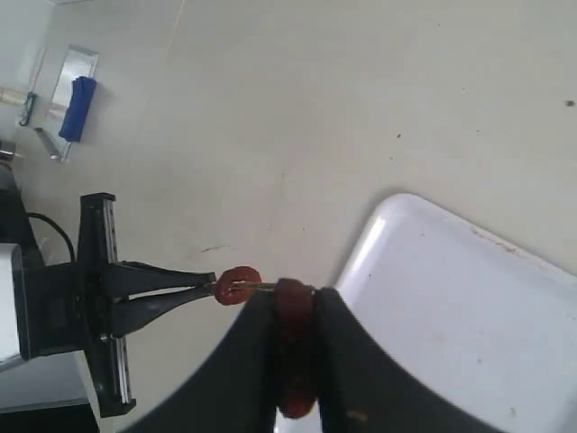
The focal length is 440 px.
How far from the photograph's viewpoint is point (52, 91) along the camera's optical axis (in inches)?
57.90

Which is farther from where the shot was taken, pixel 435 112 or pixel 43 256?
pixel 43 256

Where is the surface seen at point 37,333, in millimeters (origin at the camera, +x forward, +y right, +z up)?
(279, -155, -83)

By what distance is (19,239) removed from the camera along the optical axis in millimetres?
1208

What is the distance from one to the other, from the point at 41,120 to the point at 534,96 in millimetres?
1577

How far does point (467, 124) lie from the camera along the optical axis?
32.9cm

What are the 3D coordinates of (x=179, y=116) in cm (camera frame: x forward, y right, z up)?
(70.2, -16.9, 13.0)

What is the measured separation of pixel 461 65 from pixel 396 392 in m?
0.327

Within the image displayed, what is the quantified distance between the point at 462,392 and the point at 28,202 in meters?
1.416

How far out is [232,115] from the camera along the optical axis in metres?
0.583

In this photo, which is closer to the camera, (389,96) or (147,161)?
(389,96)

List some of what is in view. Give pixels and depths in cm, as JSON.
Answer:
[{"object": "dark reddish-brown wrinkled date", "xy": [294, 356], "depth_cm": 9.9}]

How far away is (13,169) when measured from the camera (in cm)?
168.0

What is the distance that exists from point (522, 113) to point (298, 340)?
0.270 meters

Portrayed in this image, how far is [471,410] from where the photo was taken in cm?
28.2

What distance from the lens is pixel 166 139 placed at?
0.720m

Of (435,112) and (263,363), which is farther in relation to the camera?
(435,112)

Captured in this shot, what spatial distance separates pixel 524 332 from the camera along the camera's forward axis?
26.9cm
